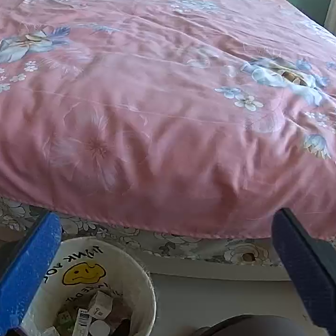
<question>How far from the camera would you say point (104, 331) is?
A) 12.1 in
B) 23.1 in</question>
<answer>B</answer>
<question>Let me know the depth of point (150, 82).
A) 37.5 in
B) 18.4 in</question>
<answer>B</answer>
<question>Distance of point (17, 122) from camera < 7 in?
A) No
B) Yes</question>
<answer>A</answer>
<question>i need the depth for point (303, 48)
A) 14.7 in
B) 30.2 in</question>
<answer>B</answer>
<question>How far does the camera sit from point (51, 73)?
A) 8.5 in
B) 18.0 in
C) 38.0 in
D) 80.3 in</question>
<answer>B</answer>
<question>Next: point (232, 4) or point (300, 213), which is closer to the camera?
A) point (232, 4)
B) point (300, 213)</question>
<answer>B</answer>
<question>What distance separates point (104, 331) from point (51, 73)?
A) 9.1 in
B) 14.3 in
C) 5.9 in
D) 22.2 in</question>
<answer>D</answer>
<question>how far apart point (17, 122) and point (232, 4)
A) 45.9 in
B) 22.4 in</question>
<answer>A</answer>
